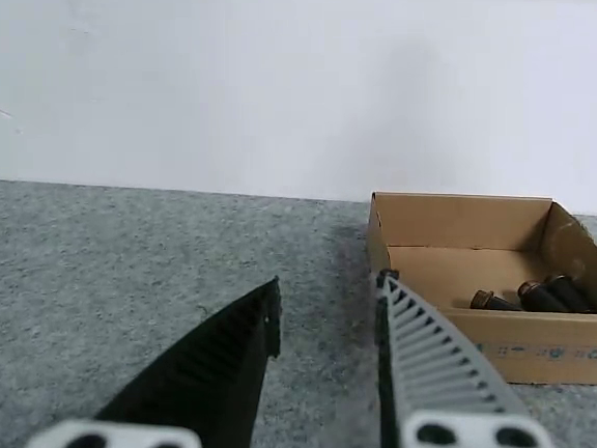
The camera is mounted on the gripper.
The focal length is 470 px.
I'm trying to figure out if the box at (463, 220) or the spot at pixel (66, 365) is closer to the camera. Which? The nearer one is the spot at pixel (66, 365).
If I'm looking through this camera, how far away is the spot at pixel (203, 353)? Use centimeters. Approximately 10.1 centimeters.
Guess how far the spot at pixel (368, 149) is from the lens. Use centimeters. Roughly 45.0 centimeters from the viewpoint.
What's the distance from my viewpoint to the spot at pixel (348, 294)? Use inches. 13.6 inches from the camera.
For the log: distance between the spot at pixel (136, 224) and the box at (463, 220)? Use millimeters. The distance is about 285 millimeters.
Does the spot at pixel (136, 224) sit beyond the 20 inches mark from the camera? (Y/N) N
